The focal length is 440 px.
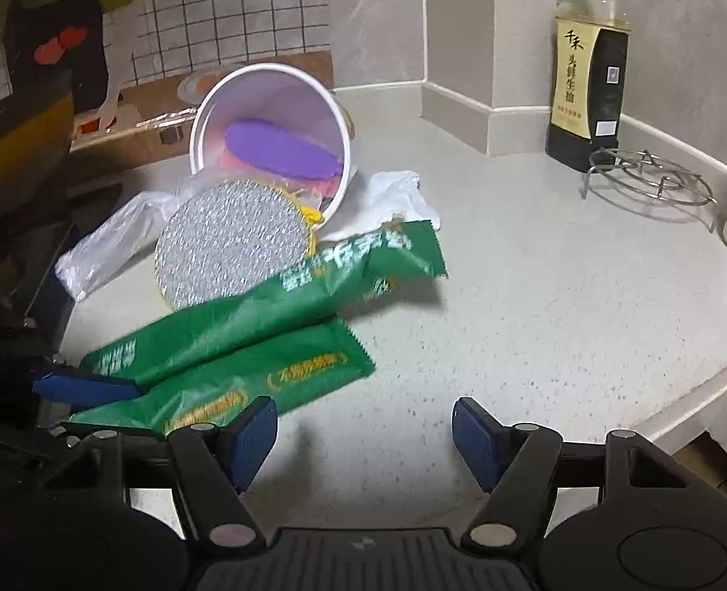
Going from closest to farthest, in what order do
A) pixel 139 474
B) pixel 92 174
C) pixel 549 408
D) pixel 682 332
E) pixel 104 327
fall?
pixel 139 474
pixel 549 408
pixel 682 332
pixel 104 327
pixel 92 174

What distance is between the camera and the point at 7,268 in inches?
12.81

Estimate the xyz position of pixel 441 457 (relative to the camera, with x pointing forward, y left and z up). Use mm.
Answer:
(195, -37, -76)

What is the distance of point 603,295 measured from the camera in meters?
0.284

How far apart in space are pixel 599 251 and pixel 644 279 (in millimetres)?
47

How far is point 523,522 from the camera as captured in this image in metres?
0.060

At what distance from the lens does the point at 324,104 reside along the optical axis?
30.3 centimetres

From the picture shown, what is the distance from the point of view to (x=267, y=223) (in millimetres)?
287

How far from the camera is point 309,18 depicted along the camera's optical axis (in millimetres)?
538

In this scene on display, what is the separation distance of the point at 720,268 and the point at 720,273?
0.011 metres

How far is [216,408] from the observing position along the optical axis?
204 millimetres

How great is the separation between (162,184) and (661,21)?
2.170ft

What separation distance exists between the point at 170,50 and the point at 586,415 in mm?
634

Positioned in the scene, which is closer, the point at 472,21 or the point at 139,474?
the point at 139,474

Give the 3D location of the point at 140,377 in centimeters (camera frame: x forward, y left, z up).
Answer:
(21.6, 12.1, -4.4)

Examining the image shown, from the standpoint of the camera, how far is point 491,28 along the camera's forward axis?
0.434 metres

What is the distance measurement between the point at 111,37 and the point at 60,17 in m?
0.091

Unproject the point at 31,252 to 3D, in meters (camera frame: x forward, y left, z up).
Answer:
(0.365, 0.346, 0.046)

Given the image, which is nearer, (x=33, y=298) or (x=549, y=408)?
(x=549, y=408)

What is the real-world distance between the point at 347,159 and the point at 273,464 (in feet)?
0.702

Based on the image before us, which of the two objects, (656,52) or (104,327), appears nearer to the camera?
(104,327)

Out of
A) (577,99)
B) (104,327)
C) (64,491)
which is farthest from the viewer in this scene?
(577,99)

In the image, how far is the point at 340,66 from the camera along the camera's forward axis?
59.4 centimetres
